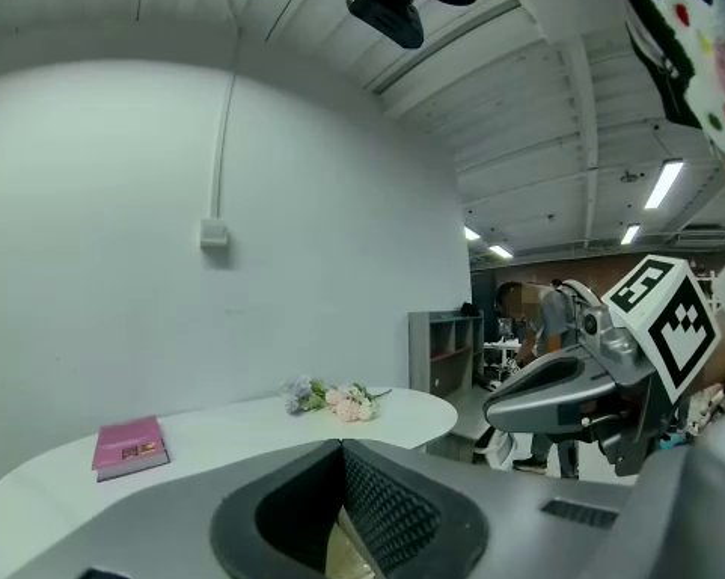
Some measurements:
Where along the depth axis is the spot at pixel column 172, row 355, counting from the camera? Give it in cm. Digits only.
51.3

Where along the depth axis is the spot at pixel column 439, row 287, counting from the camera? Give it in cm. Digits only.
146.8

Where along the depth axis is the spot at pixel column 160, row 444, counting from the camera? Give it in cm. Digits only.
28.8

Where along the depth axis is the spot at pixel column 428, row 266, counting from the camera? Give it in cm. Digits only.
140.7

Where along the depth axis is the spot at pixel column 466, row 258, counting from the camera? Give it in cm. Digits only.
180.9

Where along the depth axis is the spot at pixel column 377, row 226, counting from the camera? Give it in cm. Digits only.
114.5

